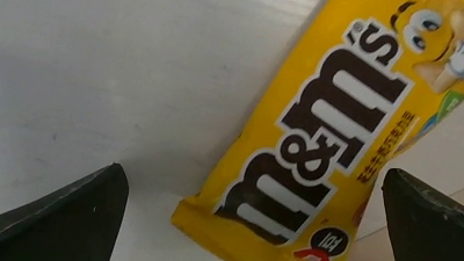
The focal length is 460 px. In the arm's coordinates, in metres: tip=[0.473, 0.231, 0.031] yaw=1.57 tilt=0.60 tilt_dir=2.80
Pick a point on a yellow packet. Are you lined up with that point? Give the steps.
Yellow packet: pixel (436, 6)
Going straight down, the gripper lands at: (253, 179)
Error right in the picture ~ 0.059 m
Error up in the picture ~ 0.055 m
Picture right, in the arm's axes = (cos(yaw), sin(yaw)) = (cos(1.57), sin(1.57)) = (0.001, 1.000)
Picture up, in the arm's axes = (-sin(yaw), cos(yaw)) = (-1.000, 0.001)
Move = error right * picture right + error up * picture up = 0.059 * (0.001, 1.000) + 0.055 * (-1.000, 0.001) = (-0.055, 0.059) m
Goal = tip + move = (0.473, 0.231) + (-0.055, 0.059) = (0.418, 0.290) m
Length of the move = sqrt((-0.055)**2 + 0.059**2) = 0.081 m
Lined up (within 0.02 m)? 0.081 >= 0.02, so no
